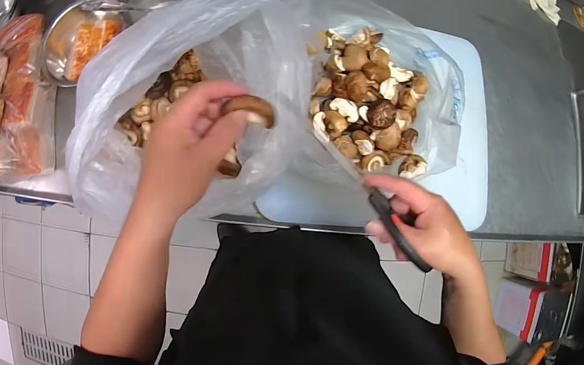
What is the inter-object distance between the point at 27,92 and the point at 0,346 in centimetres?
201.4

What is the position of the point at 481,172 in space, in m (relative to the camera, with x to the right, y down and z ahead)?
(0.331, -0.017, 0.513)

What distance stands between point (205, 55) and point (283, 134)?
0.124 metres

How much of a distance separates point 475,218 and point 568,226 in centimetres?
32.1

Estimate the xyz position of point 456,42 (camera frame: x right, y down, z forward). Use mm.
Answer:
(304, -249, 512)

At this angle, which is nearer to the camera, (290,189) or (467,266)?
(467,266)

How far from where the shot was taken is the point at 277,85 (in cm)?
36.3

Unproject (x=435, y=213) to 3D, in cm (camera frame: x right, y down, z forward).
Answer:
(14.6, 3.0, 31.7)

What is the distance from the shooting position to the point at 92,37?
42.7cm

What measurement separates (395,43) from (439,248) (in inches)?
13.63

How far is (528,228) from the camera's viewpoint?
0.554 metres

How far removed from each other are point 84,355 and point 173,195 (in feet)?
0.713

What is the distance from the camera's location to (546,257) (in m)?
1.170

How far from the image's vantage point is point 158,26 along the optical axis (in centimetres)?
27.3

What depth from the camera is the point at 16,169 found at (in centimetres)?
39.7

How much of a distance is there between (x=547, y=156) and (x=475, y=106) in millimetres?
253

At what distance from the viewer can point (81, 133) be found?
0.268 m

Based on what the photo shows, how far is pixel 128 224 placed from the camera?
269 millimetres

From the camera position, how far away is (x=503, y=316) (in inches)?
54.91
